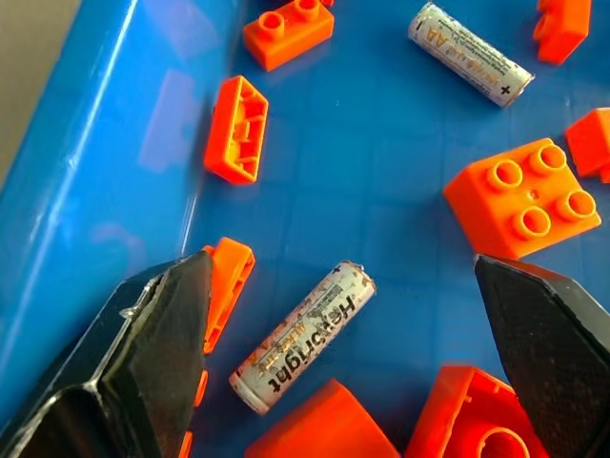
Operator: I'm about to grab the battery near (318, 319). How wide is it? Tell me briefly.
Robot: Approximately 0.013 meters.
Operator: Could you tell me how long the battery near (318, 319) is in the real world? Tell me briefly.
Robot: close to 0.047 meters
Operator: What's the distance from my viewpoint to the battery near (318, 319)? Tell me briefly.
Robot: Approximately 0.103 meters.
